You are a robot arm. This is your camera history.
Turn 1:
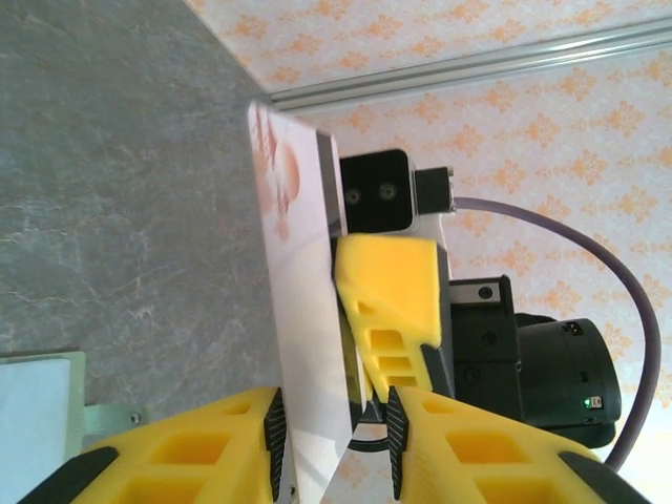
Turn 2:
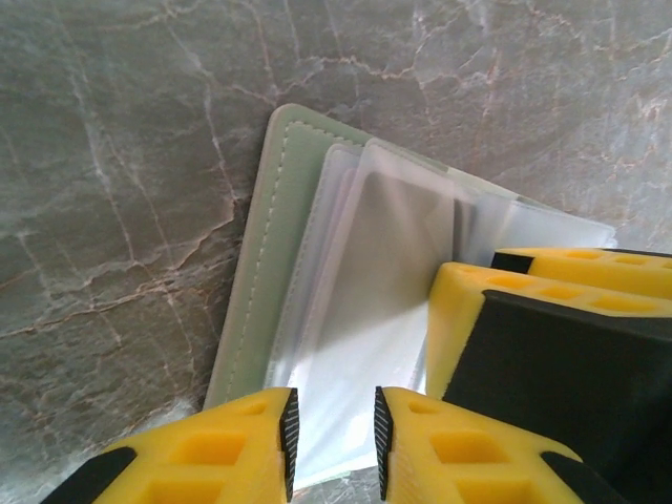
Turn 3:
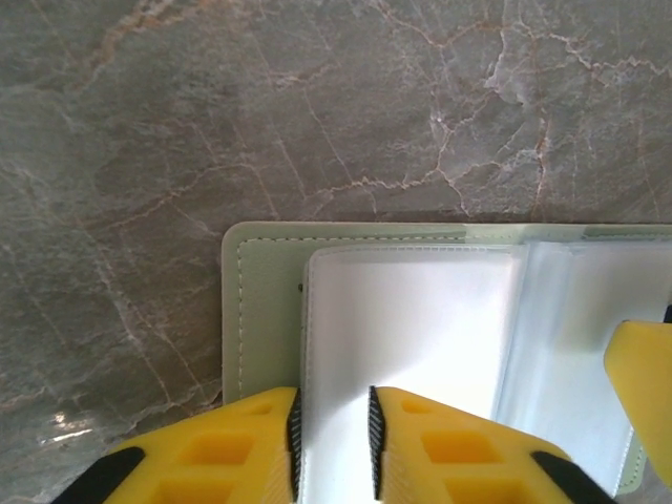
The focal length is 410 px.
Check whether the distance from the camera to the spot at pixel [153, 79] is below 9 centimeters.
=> Yes
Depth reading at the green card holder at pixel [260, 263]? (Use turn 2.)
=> Roughly 9.5 centimeters.
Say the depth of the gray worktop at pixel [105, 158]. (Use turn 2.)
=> It's 7.2 centimeters away.
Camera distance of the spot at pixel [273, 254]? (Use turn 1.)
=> The camera is 8.3 centimeters from the spot at pixel [273, 254].
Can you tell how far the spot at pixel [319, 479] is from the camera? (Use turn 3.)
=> That's 10.2 centimeters.
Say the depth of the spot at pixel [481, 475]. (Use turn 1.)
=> The spot at pixel [481, 475] sits about 5.8 centimeters away.
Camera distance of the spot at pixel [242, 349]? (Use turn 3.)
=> The spot at pixel [242, 349] sits about 9.1 centimeters away.
